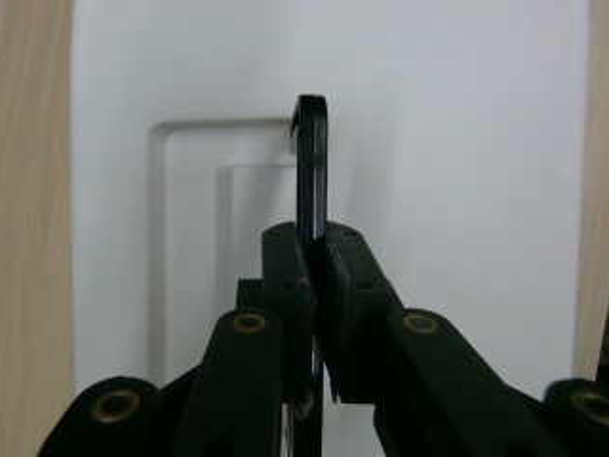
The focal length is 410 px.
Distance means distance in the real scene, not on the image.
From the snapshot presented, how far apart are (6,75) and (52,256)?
0.191 m

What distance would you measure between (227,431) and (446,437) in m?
0.028

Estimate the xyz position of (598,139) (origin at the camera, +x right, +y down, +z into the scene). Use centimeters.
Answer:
(23.0, -7.0, 34.3)

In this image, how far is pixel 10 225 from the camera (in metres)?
0.381

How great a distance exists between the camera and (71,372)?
0.369 m

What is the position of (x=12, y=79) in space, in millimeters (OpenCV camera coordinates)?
(-293, -150, 389)

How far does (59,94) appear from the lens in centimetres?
38.3

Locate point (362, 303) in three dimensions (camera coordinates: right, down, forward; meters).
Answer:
(0.011, 0.014, 0.079)

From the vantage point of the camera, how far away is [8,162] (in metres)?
0.384

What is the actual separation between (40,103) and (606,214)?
50.8 cm

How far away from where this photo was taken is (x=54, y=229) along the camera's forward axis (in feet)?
1.236

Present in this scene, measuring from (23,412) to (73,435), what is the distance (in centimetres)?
43.1

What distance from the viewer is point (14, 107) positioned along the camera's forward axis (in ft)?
1.270

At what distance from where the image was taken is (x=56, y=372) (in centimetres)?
37.1

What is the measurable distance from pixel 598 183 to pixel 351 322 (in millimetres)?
346

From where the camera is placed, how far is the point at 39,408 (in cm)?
37.3

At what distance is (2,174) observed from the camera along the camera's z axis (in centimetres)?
38.4

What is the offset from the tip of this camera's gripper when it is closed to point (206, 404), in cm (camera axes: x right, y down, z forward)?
(-1.4, 1.6, -5.9)

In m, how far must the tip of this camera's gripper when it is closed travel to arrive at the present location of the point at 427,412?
0.060

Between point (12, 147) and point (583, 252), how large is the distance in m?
0.517
